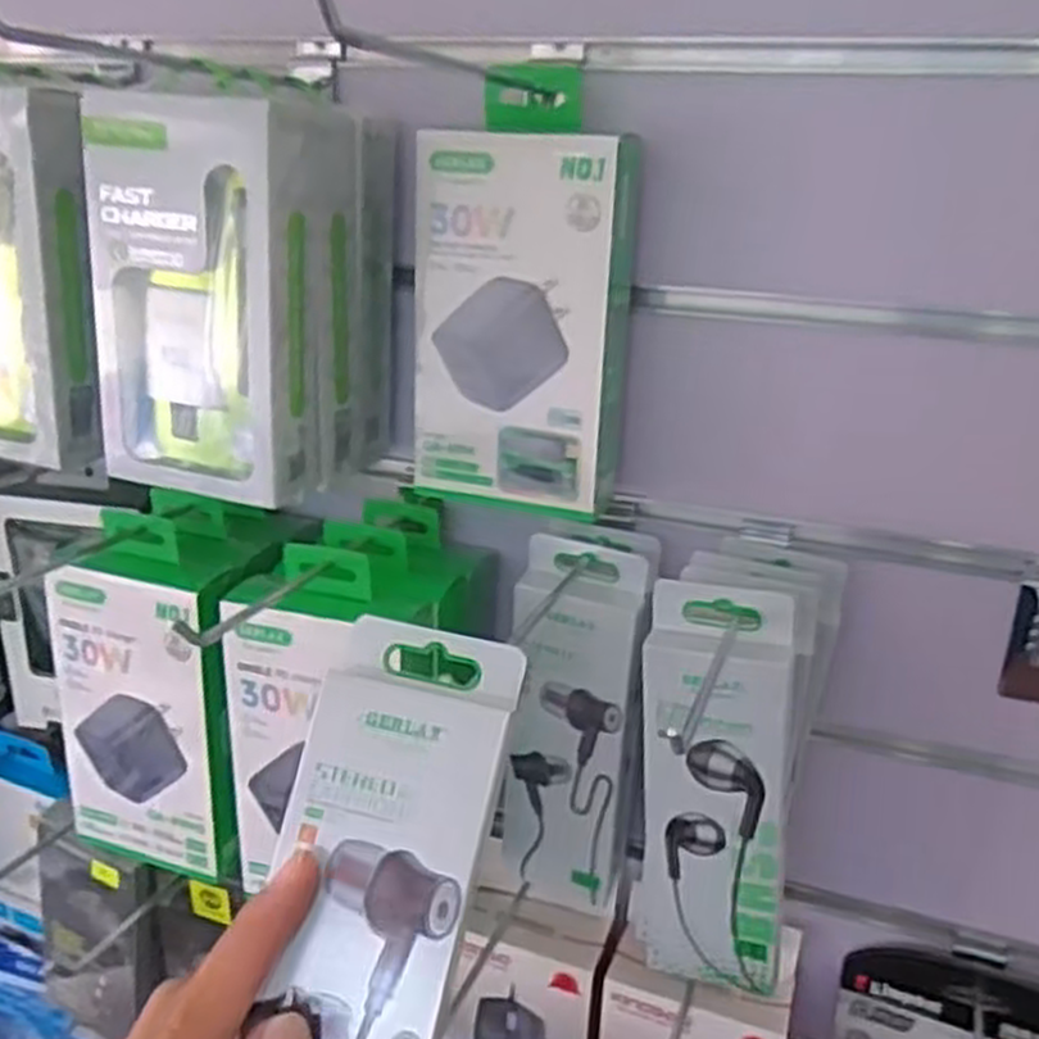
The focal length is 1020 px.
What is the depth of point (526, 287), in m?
0.435
